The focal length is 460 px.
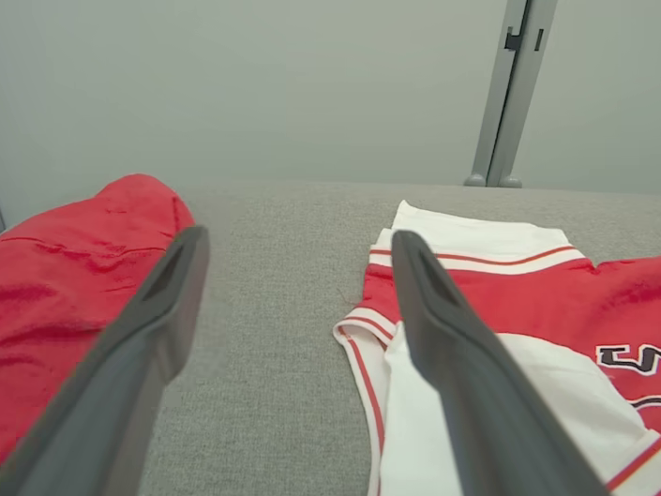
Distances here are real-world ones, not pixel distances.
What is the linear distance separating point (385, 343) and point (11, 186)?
90.1cm

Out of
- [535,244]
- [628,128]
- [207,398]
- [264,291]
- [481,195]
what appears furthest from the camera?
[628,128]

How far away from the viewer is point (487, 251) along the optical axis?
37.1 centimetres

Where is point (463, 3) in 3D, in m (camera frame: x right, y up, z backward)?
(0.214, 0.395, -0.736)

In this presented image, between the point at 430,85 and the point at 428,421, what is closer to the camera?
the point at 428,421

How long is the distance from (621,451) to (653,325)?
0.407 ft

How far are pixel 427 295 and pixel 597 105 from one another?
0.91 meters

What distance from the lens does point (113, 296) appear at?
282 mm

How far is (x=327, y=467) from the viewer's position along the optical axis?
0.750 feet

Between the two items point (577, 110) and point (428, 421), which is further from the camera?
point (577, 110)

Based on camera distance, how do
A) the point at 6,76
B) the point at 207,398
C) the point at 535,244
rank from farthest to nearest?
1. the point at 6,76
2. the point at 535,244
3. the point at 207,398

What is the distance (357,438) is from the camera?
0.24m

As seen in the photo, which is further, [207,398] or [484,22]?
[484,22]

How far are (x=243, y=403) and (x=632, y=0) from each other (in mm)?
869

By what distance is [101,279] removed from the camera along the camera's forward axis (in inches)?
11.32

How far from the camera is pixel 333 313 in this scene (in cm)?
31.3

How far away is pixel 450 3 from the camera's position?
0.73 m

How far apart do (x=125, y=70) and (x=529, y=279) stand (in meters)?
0.73

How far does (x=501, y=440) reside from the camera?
66 millimetres

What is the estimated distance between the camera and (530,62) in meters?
0.79

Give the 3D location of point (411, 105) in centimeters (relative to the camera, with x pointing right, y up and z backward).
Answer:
(14.1, 25.3, -81.8)

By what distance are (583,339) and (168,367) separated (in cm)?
28.9

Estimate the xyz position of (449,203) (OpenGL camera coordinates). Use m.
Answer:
(0.117, 0.044, -0.468)
